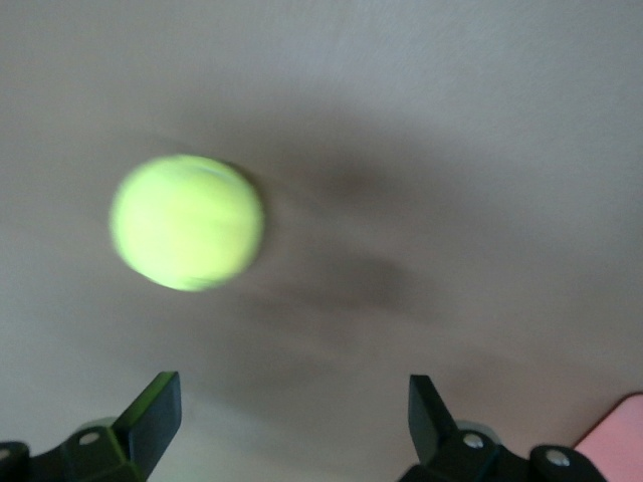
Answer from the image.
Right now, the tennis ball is 10.3 centimetres from the gripper tips.
